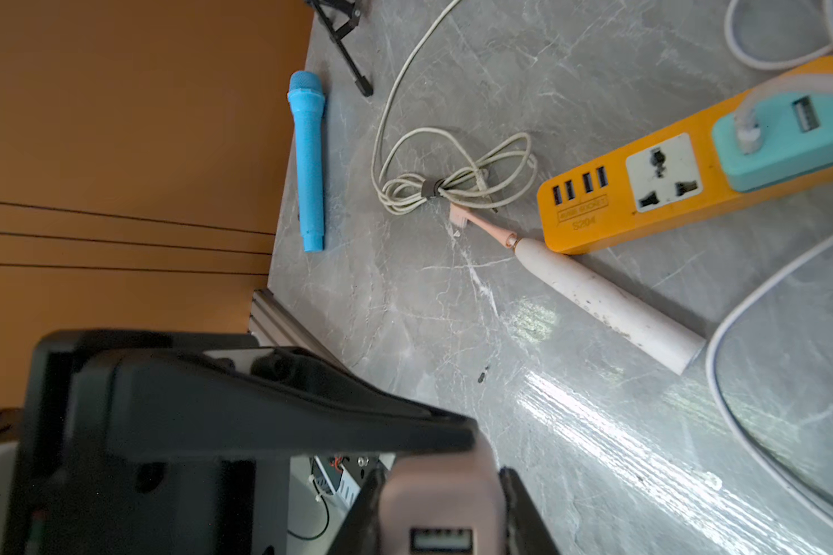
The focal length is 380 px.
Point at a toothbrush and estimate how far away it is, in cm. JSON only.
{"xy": [655, 334], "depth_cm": 22.6}
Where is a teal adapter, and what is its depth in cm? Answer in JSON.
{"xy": [805, 123], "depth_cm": 14.6}
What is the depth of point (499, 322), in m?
0.329
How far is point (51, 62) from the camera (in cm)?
45.2
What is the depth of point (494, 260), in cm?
33.5
